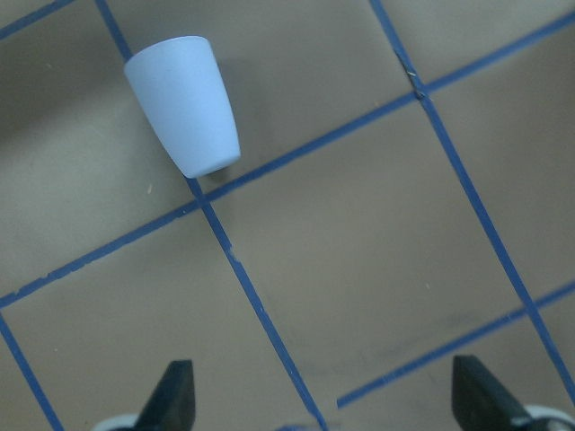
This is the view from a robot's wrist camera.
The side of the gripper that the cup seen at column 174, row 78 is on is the left.
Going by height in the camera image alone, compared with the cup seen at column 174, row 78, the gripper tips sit lower.
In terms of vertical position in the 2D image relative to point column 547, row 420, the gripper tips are further up.
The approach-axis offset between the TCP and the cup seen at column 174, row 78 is 19.3 cm.
